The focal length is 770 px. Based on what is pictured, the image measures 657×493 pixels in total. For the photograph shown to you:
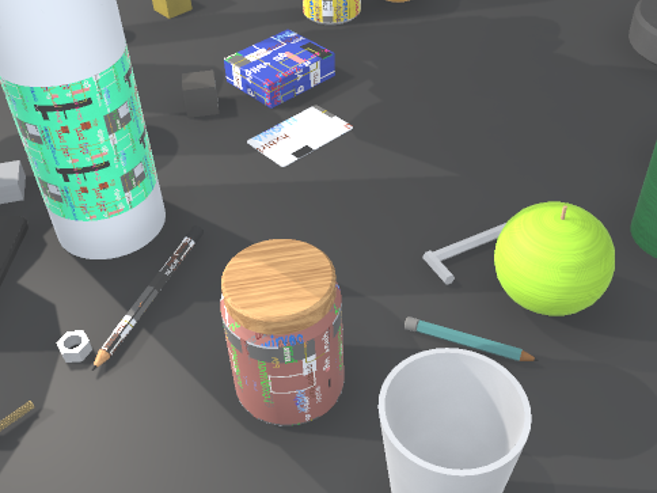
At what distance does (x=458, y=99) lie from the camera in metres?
0.739

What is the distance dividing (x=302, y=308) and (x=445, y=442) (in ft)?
0.359

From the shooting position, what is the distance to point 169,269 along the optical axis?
0.571 meters

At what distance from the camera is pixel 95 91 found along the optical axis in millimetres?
503

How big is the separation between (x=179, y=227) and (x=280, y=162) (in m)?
0.113

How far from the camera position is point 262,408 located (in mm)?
466

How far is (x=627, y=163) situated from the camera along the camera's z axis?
2.162ft

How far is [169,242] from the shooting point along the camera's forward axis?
606mm

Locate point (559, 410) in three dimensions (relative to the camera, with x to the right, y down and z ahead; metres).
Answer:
(0.144, 0.102, 0.482)

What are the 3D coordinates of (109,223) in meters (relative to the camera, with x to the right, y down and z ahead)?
(-0.164, -0.017, 0.572)

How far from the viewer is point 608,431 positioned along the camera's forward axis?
0.471m

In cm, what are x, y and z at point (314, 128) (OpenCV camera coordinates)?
(-1.3, -11.0, 71.2)

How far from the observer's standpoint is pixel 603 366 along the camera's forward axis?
0.506m

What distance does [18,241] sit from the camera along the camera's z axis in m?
0.604
